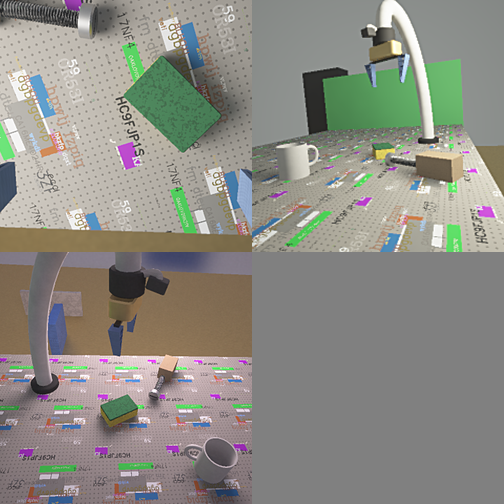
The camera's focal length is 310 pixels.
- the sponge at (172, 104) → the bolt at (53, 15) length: 163 mm
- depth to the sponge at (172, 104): 341 mm
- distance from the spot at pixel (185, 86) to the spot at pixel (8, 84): 218 mm
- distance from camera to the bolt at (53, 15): 341 mm
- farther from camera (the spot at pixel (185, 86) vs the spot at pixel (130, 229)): The spot at pixel (130, 229)
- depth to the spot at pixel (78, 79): 382 mm
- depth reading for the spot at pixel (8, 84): 391 mm
